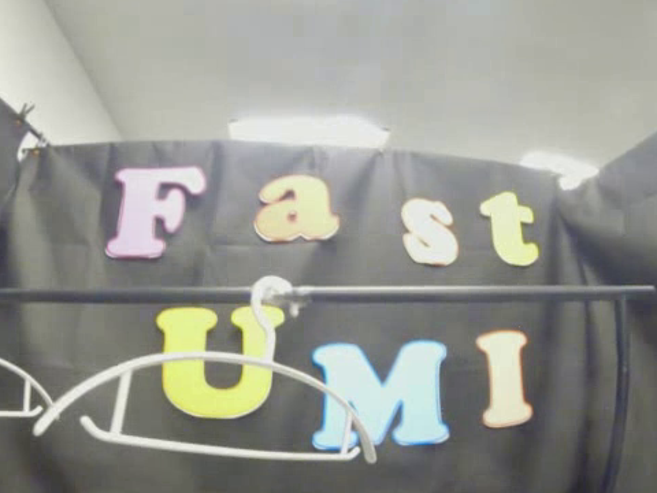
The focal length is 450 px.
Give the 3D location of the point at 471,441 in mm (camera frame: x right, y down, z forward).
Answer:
(430, 600, 1080)

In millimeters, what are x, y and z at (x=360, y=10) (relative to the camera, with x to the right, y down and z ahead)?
(255, -1565, 2218)

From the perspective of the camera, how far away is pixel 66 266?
1.14m

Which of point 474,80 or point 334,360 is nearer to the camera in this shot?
point 334,360

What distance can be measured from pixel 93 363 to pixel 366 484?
2.643ft

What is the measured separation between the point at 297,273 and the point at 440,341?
46.3cm

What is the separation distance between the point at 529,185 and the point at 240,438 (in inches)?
52.72

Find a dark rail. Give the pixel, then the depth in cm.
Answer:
(294,296), 47.3 cm

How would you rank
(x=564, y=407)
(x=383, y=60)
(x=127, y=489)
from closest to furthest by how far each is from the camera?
(x=127, y=489)
(x=564, y=407)
(x=383, y=60)

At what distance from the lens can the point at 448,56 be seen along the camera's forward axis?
2.47 metres

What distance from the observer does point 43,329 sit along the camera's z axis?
3.226 feet

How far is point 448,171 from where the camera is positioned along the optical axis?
1.46 m

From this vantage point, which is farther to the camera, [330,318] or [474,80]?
[474,80]

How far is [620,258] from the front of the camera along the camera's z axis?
3.588 feet

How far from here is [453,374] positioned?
1148 mm

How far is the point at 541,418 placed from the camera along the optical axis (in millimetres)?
1146

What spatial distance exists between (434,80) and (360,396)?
2402mm

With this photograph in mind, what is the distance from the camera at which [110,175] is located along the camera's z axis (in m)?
1.29
